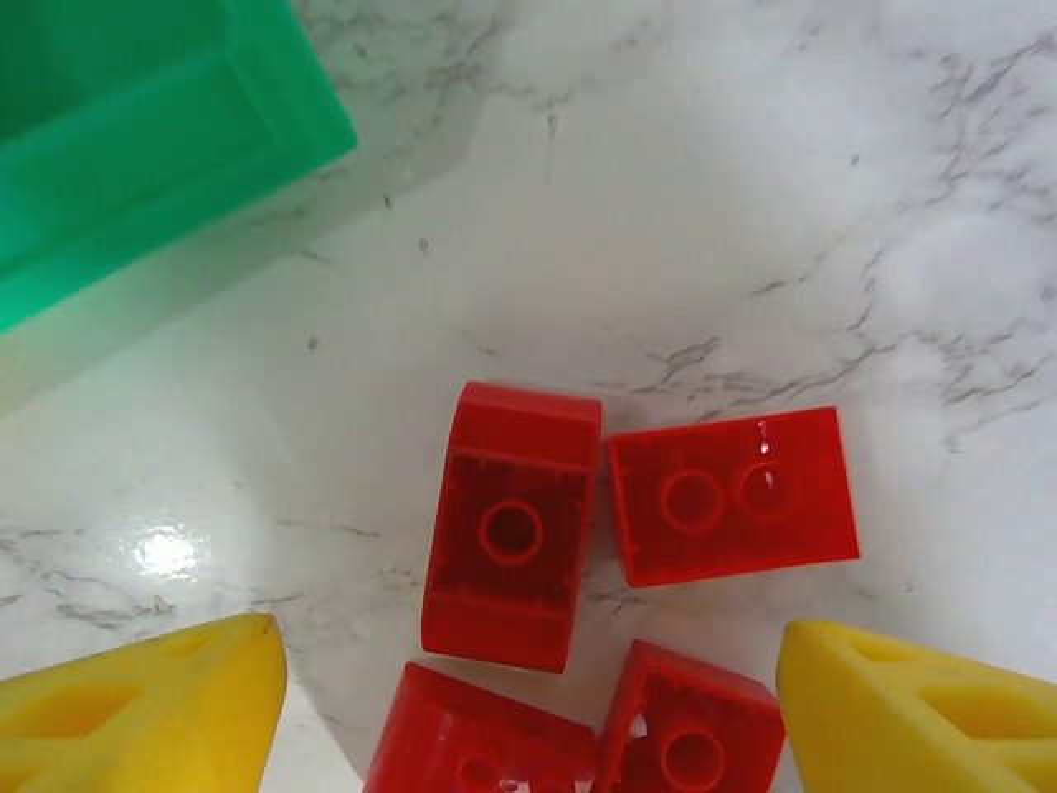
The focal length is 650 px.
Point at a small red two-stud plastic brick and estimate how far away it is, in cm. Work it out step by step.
Position in the image: (744, 494)
Edges: (617, 512), (846, 481)
Apparent span = sqrt((846 - 617)**2 + (512 - 481)**2) = 231 px
Real span ~ 4.7 cm
Depth = focal length * real span / apparent span = 650 * 4.7 / 231 = 13.2 cm
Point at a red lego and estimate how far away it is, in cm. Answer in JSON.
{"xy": [456, 736], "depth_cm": 13.6}
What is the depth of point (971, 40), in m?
0.161
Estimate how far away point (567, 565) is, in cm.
13.5
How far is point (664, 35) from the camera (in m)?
0.164
